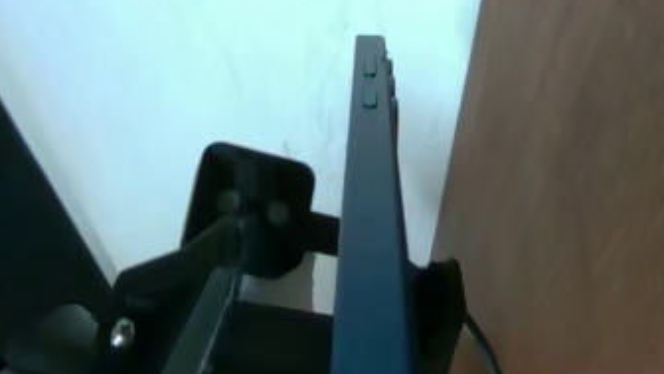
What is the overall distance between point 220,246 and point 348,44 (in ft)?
1.342

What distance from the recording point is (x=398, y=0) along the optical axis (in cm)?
50.8

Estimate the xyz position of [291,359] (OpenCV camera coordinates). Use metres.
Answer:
(-0.012, 0.055, 0.205)

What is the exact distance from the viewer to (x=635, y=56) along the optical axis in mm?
345

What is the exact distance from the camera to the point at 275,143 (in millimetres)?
602

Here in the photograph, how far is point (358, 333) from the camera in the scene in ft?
0.272

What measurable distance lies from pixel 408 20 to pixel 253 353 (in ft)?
1.262

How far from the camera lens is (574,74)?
410mm

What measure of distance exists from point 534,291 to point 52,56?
0.421 m

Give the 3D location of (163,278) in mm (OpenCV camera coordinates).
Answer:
(-45, 25, 177)

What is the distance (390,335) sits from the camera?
8.2cm

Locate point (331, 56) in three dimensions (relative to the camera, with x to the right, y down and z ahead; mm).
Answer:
(1, -108, 536)

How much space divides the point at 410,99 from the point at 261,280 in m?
0.394

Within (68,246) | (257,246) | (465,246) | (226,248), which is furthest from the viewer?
(68,246)

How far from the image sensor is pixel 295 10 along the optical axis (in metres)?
0.492

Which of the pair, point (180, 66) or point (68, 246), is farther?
point (68, 246)

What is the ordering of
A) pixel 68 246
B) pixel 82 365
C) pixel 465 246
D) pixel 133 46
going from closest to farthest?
pixel 82 365
pixel 133 46
pixel 465 246
pixel 68 246

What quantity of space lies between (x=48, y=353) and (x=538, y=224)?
37.2 cm

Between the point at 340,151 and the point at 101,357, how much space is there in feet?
1.528

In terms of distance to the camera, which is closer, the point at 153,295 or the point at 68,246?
the point at 153,295

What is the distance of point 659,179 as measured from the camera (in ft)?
1.133

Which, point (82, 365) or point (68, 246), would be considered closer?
point (82, 365)

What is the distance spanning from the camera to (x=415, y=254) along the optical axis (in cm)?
82.3
